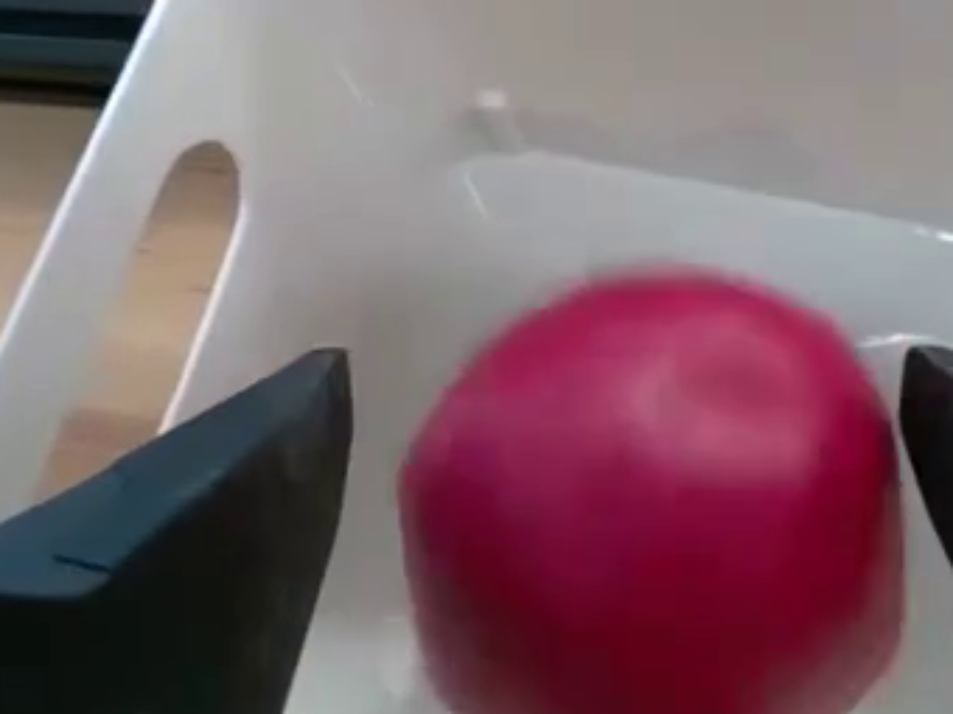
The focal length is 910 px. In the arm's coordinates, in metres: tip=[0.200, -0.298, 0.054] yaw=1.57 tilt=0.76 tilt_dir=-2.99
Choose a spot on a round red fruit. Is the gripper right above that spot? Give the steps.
Round red fruit: at (657, 497)
Going straight down, the gripper lands at: (645, 387)
Offset right in the image ≈ 0.001 m
Offset up in the image ≈ -0.014 m
Image right, in the arm's axes = (cos(yaw), sin(yaw)) = (cos(1.57), sin(1.57)) = (0.001, 1.000)
Image up, in the arm's axes = (-sin(yaw), cos(yaw)) = (-1.000, 0.001)
Move = offset right * image right + offset up * image up = 0.001 * (0.001, 1.000) + (-0.014) * (-1.000, 0.001) = (0.014, 0.001) m
New position = tip + move = (0.200, -0.298) + (0.014, 0.001) = (0.214, -0.297) m
Length of the move = sqrt(0.014^2 + 0.001^2) = 0.014 m
Lined up (within 0.02 m)? 0.014 < 0.02, so yes
